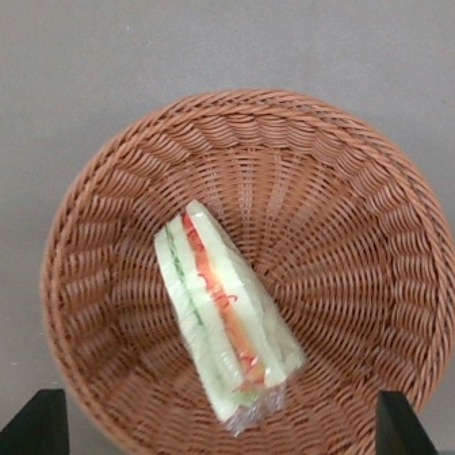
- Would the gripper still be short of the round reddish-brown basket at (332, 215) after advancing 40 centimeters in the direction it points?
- Nope.
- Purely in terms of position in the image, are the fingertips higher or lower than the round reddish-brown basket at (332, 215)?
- Lower.
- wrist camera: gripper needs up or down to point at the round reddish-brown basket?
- Up.
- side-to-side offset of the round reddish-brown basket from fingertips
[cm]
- 6 centimeters right.
